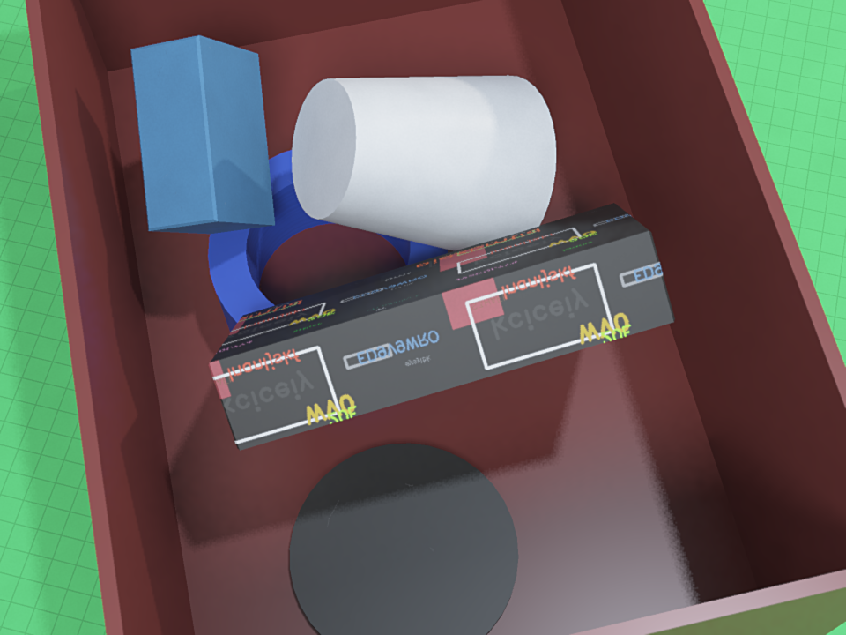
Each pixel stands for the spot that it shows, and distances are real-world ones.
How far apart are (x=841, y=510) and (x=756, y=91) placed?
11.79 inches

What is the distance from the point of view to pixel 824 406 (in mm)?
462

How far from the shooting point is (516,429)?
24.29 inches

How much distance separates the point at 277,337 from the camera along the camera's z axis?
490mm

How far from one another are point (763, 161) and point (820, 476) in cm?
11.8

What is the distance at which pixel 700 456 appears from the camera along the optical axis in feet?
2.005

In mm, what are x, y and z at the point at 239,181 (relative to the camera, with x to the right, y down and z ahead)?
(-80, -59, 567)

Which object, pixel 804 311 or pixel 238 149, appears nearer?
pixel 804 311

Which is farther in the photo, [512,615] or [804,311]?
[512,615]

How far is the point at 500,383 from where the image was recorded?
2.056 ft

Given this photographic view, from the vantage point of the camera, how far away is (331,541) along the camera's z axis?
591 mm

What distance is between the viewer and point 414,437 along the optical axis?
616 millimetres

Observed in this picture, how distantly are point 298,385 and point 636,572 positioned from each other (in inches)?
7.85

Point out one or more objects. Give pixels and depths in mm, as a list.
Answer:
- cup (426,157): 525 mm
- coaster (404,546): 590 mm

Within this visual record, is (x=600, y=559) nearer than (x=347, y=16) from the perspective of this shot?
Yes

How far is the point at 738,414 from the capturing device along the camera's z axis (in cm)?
56.1

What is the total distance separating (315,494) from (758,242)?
0.766 feet

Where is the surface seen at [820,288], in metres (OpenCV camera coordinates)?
(0.198, -0.014, 0.649)
